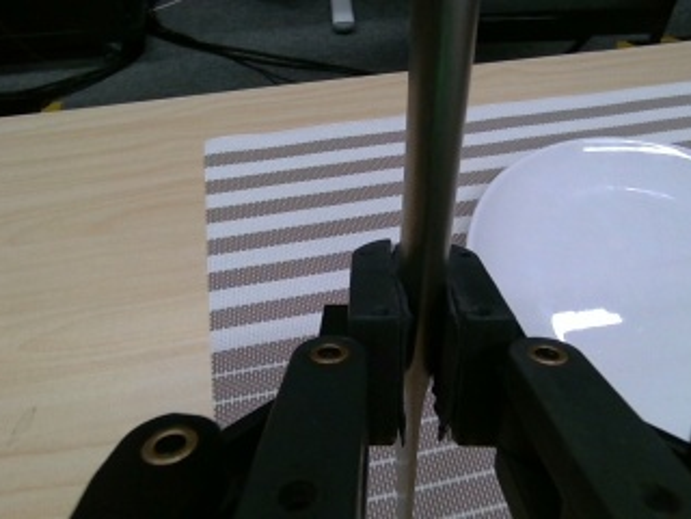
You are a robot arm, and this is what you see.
Find the depth of the utensil handle. Don't guess: give NOT_FOUND if it isn't shown. -> Roughly 6.8 centimeters
Compute the depth of point (683, 193) in camera coordinates. -> Roughly 25.6 centimeters
Tell me if the striped placemat at (294, 228) is nearer to the camera than 20 centimeters. Don't guess: give NOT_FOUND if it isn't shown. -> No
